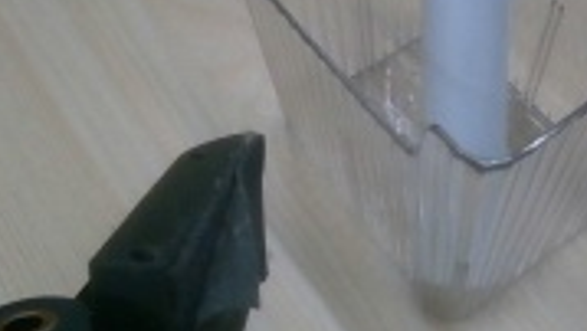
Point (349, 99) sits 0.168 metres from the camera.
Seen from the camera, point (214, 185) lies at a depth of 0.085 metres.
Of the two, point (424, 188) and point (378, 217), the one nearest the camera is point (424, 188).
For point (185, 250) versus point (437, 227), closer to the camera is point (185, 250).
